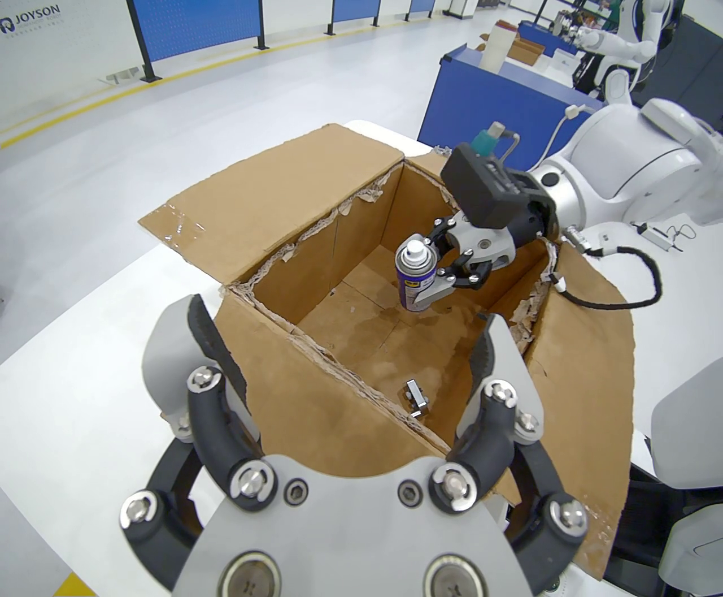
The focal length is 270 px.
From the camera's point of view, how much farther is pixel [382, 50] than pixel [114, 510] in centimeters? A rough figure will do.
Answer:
333
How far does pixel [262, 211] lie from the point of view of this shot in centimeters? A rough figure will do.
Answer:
26
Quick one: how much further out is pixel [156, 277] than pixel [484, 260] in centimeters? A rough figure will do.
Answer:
12
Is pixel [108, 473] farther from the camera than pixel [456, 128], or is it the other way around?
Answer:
pixel [456, 128]
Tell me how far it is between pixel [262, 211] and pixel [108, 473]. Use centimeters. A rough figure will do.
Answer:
31
